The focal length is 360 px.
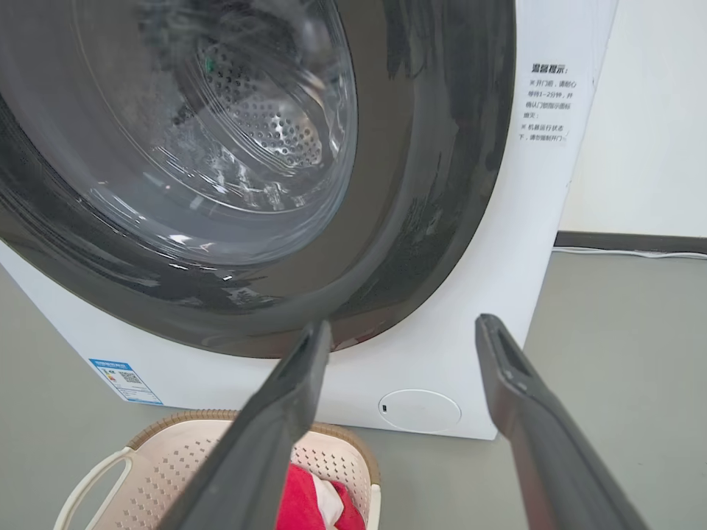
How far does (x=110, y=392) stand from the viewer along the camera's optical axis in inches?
27.46

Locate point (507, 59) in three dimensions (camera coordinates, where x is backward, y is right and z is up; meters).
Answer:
(-0.179, 0.080, 0.108)

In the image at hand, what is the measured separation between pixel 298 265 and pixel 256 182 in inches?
3.64

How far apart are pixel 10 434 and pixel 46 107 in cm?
64.0

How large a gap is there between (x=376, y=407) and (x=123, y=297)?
13.60 inches

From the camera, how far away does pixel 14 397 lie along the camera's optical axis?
0.723 metres

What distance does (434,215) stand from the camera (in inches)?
9.86

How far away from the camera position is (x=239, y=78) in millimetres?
304

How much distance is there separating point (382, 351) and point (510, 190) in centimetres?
25.1

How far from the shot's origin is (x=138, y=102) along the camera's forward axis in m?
0.334

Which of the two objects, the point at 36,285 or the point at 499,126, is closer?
the point at 499,126

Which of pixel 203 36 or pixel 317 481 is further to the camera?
pixel 317 481

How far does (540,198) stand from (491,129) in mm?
91

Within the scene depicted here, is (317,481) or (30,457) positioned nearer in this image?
(317,481)

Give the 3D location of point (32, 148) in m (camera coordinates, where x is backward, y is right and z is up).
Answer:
(-0.343, -0.288, 0.105)

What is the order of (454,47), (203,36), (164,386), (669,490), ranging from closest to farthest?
(454,47), (203,36), (669,490), (164,386)

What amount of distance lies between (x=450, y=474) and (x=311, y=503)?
20.1 centimetres

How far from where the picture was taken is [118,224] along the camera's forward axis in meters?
0.381

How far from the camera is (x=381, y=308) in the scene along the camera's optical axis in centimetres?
32.3

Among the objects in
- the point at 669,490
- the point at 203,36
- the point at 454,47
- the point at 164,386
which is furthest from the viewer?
the point at 164,386

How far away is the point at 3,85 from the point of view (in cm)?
30.9

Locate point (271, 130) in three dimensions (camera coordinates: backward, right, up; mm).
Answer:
(-325, -71, 118)

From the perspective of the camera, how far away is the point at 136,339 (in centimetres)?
52.5
